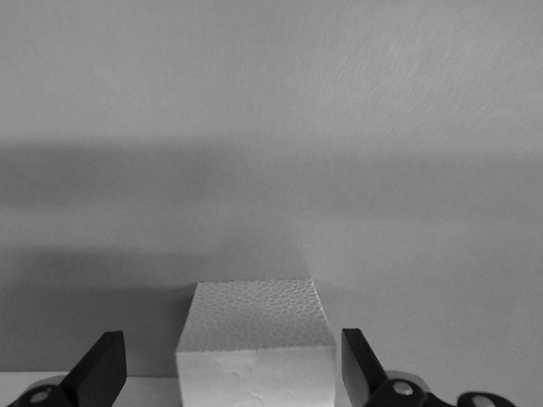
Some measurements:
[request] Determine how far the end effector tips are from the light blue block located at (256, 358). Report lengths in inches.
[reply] 1.5
